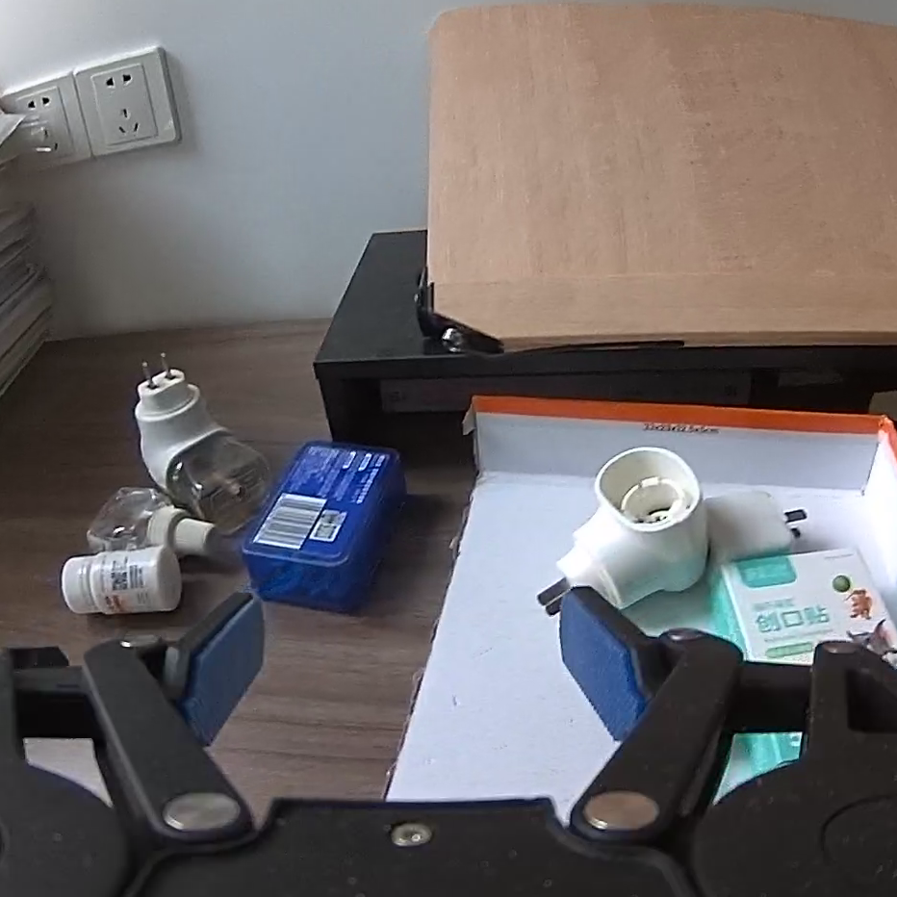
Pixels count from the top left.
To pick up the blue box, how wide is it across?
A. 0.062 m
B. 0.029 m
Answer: A
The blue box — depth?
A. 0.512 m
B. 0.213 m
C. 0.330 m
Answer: C
